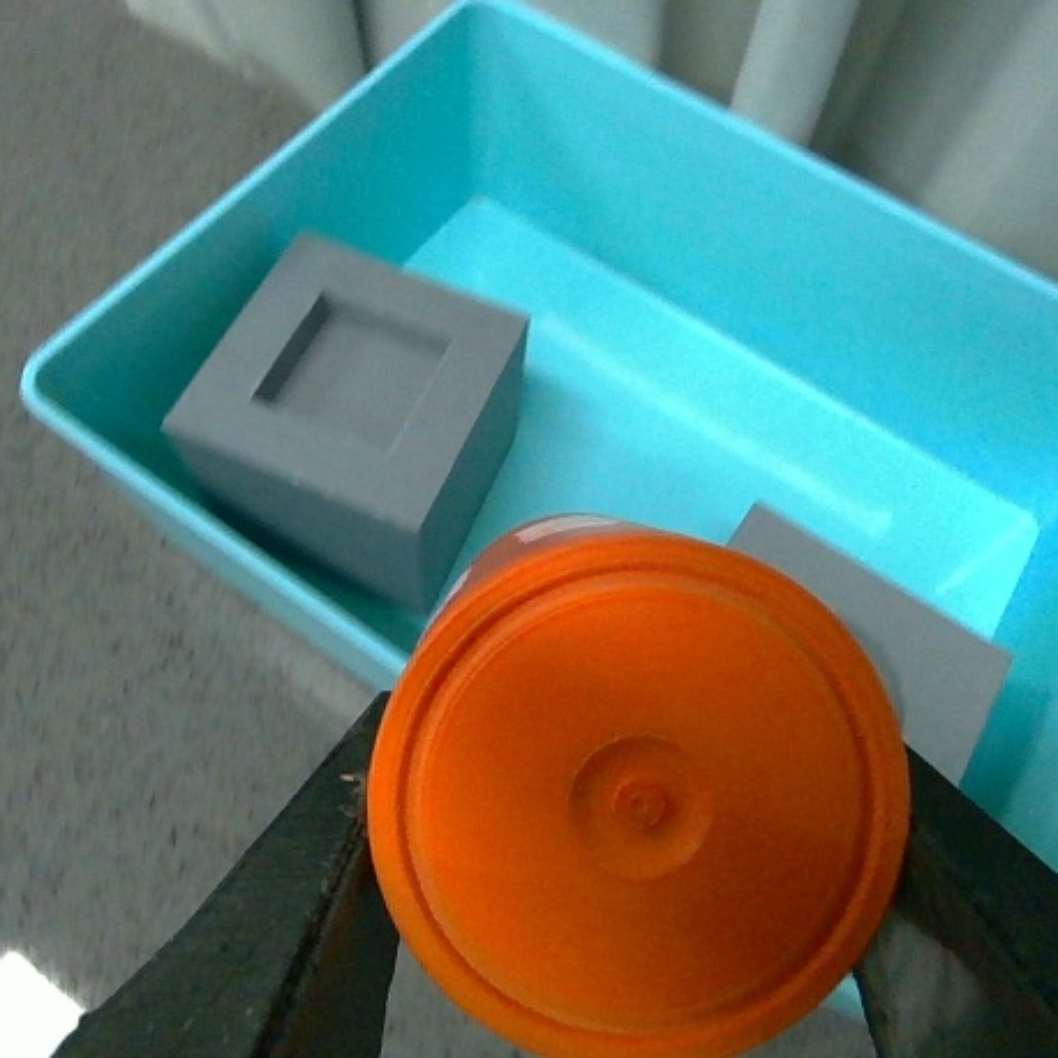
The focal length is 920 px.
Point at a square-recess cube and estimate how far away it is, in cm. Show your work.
Pixel: (345, 423)
Edge pixels: (286, 539), (411, 276)
Apparent size = √((411 − 286)² + (539 − 276)²) = 291 px
Real size ≈ 10.0 cm
Depth = focal length × real size / apparent size = 920 × 10.0 / 291 = 31.6 cm
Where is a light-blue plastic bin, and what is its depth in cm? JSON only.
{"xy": [756, 329], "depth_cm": 39.5}
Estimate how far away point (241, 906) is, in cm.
6.7
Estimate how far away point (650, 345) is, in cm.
40.4
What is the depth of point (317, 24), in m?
0.405
